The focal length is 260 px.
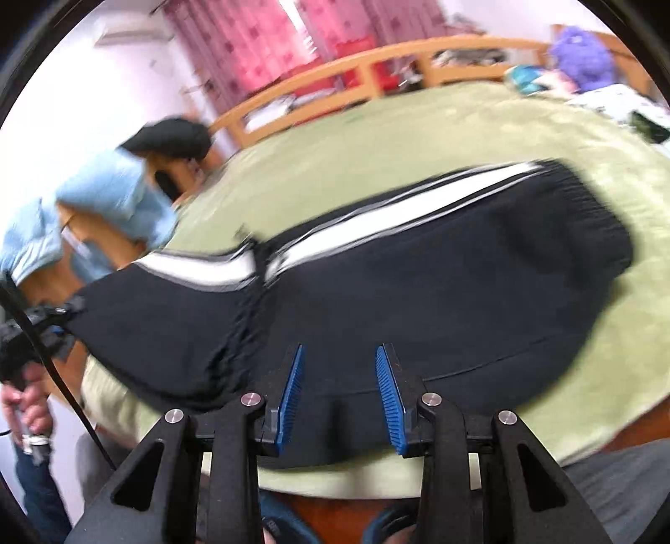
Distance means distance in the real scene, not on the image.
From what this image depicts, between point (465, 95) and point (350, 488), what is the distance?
1.13 meters

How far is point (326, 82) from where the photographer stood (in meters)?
1.73

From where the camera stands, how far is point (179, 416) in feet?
0.20

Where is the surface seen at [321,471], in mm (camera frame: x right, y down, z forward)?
(-14, 138, 154)

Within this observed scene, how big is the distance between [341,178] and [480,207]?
309 mm

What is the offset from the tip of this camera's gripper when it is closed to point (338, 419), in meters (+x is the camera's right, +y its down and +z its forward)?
(-0.002, 0.057, 0.034)

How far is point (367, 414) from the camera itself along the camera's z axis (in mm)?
160

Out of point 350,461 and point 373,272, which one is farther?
point 373,272

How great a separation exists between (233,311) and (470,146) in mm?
495

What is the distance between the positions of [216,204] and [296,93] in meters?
1.79

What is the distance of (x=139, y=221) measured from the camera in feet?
2.13

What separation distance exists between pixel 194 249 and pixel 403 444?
61.6cm

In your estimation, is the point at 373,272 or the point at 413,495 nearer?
the point at 413,495

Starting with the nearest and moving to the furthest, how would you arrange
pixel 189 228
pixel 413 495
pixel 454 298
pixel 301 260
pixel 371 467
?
pixel 413 495 → pixel 371 467 → pixel 454 298 → pixel 301 260 → pixel 189 228

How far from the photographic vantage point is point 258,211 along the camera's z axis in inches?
20.35

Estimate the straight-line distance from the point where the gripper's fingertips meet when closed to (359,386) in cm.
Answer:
6.2

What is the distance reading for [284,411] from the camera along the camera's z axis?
72mm

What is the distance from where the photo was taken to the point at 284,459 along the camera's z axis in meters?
0.15

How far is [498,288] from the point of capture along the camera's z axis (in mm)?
181

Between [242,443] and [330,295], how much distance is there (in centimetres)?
19.9

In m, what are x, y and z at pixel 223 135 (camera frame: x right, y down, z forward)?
(-1.140, -1.447, 2.025)

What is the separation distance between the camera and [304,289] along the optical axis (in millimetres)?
268

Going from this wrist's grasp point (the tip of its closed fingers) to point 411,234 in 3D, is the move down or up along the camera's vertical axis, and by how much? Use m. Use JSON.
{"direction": "up", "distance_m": 0.089}

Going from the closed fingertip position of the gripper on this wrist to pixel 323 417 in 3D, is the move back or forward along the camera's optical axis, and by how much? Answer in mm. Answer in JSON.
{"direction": "forward", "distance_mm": 38}

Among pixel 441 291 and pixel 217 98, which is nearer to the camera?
pixel 441 291

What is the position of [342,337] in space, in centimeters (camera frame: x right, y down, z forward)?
(0.2, 4.4, 21.3)

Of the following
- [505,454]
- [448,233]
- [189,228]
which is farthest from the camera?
[189,228]
